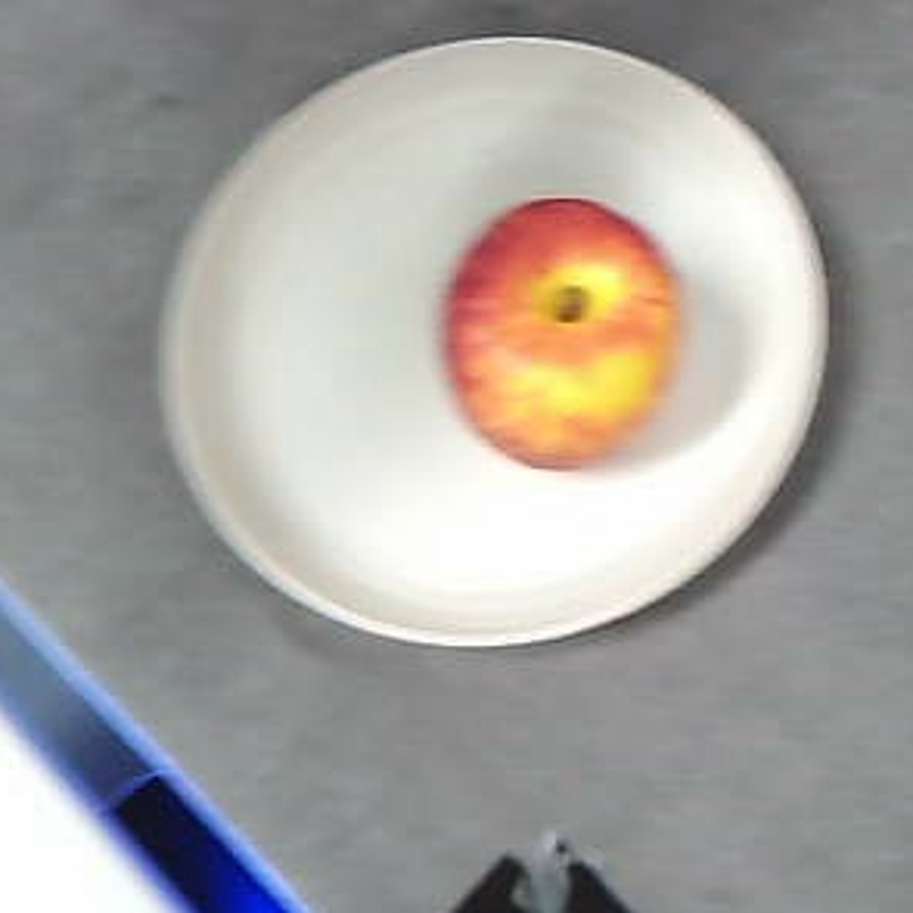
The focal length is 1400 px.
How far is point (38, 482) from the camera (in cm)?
45.6
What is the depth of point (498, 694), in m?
0.427
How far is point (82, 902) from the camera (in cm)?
41.9
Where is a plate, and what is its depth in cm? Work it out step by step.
Pixel: (340, 473)
Edges: (163, 341), (824, 341)
Span in pixels = 824 − 163 = 661 px
Real span ≈ 20.5 cm
Distance = focal length × real span / span in pixels = 1400 × 20.5 / 661 = 43.4 cm
